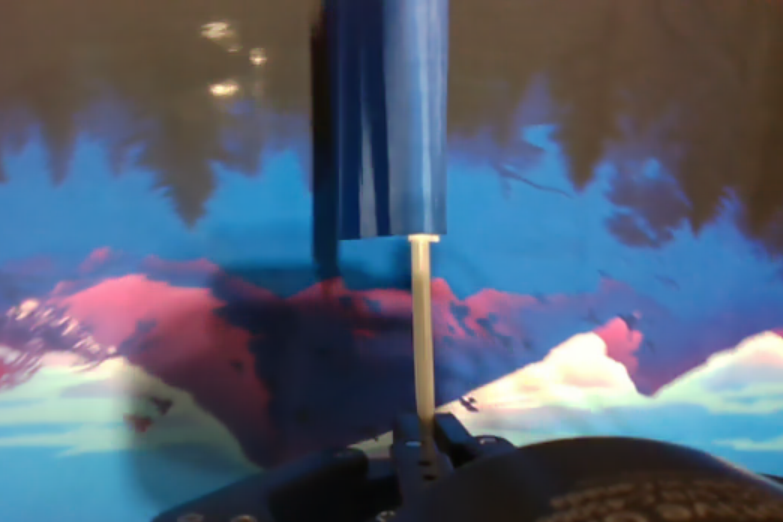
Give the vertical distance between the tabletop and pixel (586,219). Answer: About 0 millimetres.
